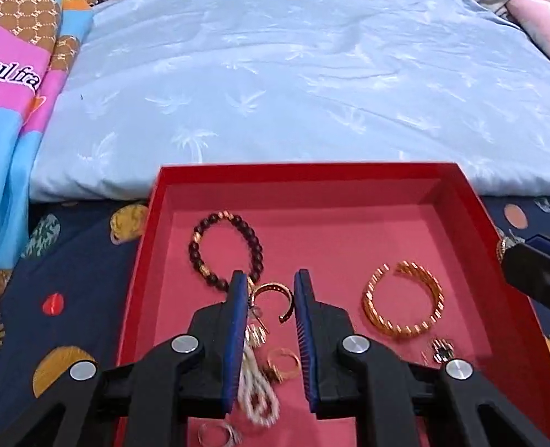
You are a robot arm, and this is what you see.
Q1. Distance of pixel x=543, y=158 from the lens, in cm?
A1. 29.7 cm

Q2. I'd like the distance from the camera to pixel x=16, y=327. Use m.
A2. 0.194 m

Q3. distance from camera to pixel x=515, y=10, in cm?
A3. 68.4 cm

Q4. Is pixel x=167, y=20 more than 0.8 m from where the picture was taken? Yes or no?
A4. no

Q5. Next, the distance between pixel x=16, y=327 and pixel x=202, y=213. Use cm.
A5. 18.0 cm

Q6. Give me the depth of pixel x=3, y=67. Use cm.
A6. 26.9 cm

